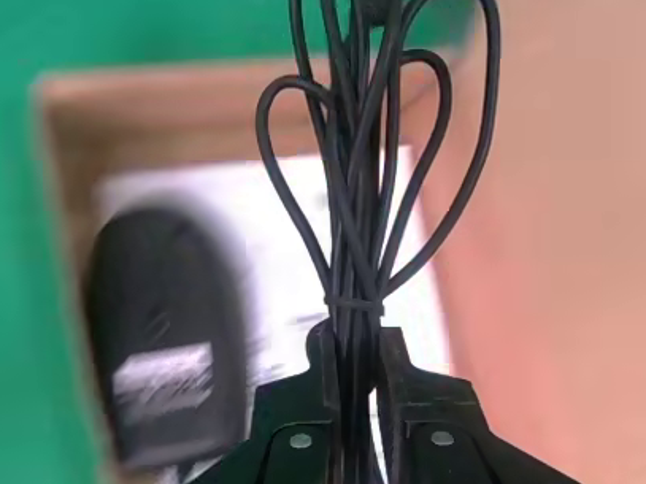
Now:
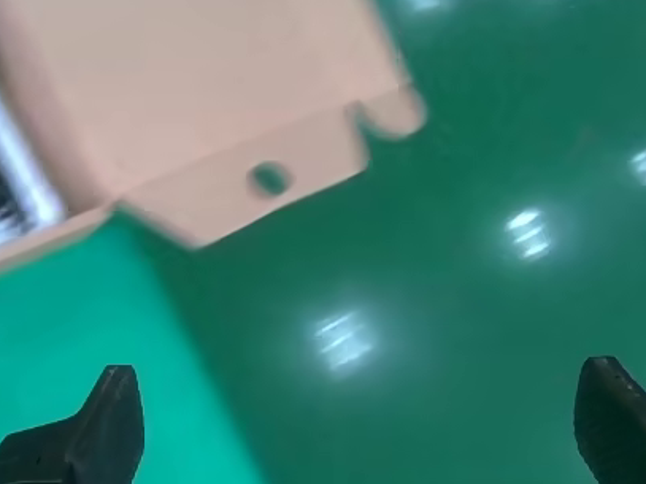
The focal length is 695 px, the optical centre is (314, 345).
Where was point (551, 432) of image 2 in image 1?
out of view
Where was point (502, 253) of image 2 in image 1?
out of view
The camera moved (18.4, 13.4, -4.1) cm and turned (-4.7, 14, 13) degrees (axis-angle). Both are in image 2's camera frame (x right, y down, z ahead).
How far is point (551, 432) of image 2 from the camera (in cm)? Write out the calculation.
Match in image 1: out of view, so can't triangulate
Estimated depth ≈ 58.8 cm
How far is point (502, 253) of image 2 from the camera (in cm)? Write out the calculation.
Match in image 1: out of view, so can't triangulate
Estimated depth ≈ 58.1 cm
